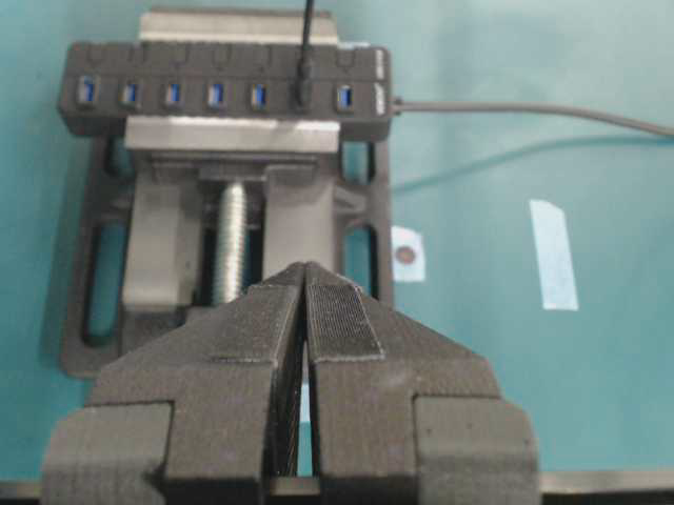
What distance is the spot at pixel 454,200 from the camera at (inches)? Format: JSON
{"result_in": 14.4}

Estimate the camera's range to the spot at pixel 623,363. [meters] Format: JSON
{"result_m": 0.333}

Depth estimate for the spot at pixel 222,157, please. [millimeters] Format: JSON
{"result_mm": 315}

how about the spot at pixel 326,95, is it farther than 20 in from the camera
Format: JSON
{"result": false}

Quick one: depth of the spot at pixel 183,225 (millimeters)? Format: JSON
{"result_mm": 324}

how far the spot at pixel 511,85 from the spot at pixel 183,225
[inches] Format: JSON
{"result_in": 8.4}

